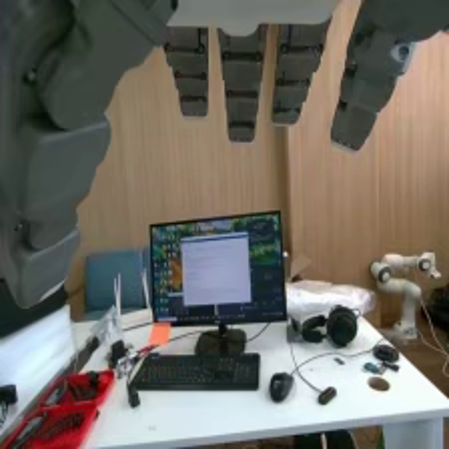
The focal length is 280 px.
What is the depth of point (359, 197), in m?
2.596
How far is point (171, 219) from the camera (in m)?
2.789
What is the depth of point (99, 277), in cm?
255.2
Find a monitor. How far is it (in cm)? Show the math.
Position in the image: (227, 269)
Opposite edges: (153, 283), (283, 276)
Size in the image = √((283 − 153)² + (283 − 276)²) = 130 px
Actual size ≈ 52.8 cm
Depth = focal length × actual size ÷ size in the image = 280 × 52.8 ÷ 130 = 113.7 cm
